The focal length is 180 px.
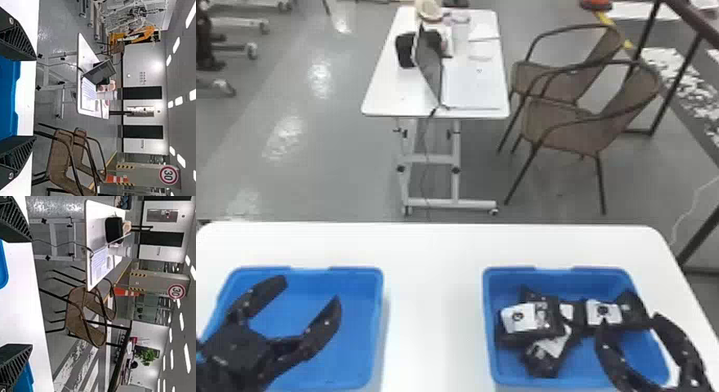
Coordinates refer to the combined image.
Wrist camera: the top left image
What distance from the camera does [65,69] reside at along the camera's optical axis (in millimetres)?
2841

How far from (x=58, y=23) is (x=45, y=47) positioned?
597 mm

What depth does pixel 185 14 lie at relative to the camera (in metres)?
5.937

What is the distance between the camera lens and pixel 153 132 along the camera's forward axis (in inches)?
370.53

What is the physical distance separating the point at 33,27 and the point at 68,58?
248.1 cm

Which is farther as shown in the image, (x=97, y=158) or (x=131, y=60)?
(x=131, y=60)

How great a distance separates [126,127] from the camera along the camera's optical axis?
31.957 feet

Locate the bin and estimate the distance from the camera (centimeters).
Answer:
(0, 102), 40.7 centimeters

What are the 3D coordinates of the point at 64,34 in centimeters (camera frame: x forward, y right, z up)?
(284.4, -54.7, 102.2)

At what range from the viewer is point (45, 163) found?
7.011 ft

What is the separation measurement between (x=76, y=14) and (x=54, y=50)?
1270mm

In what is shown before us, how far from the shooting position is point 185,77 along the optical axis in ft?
20.154

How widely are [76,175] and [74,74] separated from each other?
2247 millimetres

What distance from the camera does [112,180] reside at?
180.77 inches

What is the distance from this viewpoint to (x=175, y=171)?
4.470 meters

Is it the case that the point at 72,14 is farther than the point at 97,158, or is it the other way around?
the point at 97,158

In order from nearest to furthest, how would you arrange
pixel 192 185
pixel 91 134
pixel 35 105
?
pixel 35 105, pixel 91 134, pixel 192 185

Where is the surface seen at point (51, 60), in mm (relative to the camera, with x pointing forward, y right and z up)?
(2425, -634, 522)
